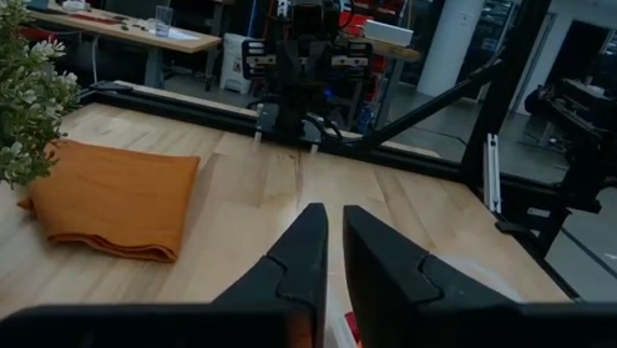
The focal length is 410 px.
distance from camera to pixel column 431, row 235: 56.0cm.
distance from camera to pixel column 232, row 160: 62.8cm.
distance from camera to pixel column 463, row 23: 501.8cm.
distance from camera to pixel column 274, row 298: 6.1cm.
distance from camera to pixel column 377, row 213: 57.5cm.
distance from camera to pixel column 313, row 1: 55.0cm.
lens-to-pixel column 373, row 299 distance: 8.0cm.
